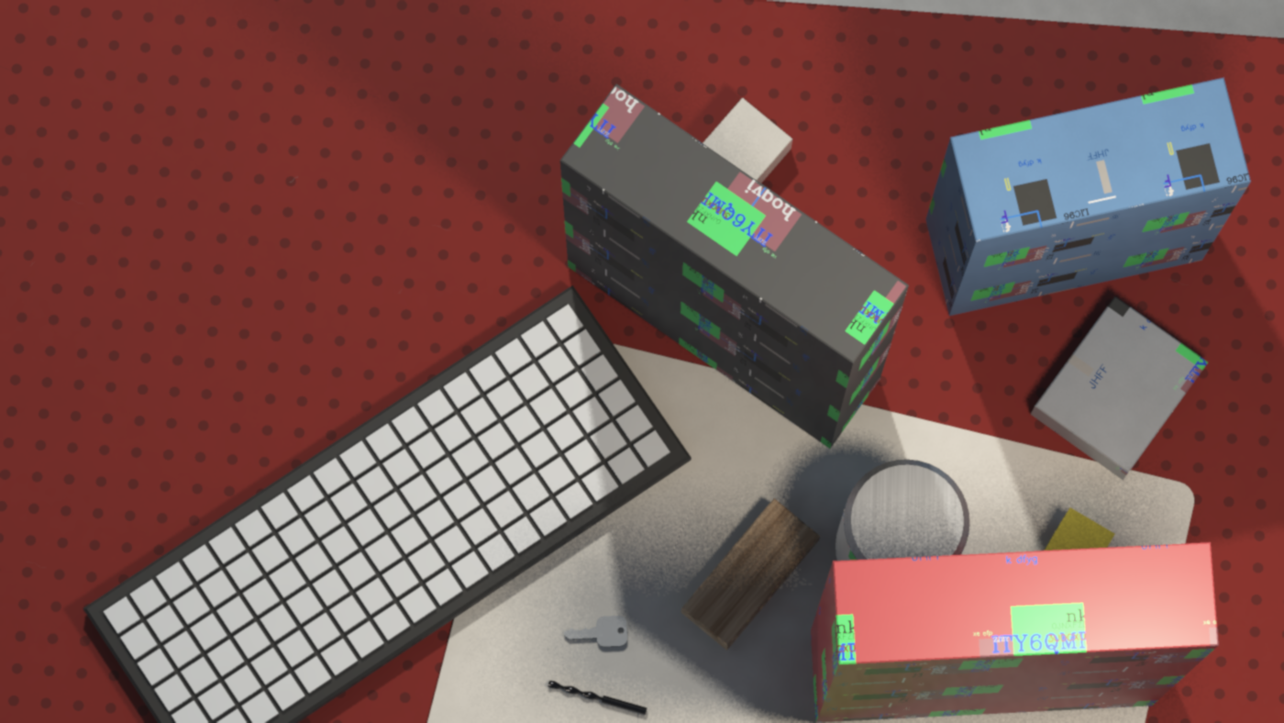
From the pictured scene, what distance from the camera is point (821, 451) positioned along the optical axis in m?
2.530

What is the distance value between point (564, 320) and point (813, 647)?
9.92 inches

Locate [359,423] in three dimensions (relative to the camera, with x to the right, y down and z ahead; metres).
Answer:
(-0.174, 0.038, 2.535)

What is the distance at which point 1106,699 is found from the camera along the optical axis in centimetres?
245.2

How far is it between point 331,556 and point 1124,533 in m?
0.485

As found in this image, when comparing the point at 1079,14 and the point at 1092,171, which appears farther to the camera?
the point at 1079,14

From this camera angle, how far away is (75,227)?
8.396 feet

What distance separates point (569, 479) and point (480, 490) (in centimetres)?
5.5

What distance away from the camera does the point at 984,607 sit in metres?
2.217

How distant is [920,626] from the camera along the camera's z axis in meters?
2.215

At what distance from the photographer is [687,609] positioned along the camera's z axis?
2.490m

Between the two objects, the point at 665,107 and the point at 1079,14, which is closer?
the point at 665,107

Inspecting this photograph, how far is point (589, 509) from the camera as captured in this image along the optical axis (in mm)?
2509

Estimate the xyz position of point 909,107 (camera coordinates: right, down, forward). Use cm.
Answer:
(16.7, -15.8, 257.4)

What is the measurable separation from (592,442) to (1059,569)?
396 mm

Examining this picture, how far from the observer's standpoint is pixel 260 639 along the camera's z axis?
2491mm

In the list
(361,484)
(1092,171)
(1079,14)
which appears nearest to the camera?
(1092,171)
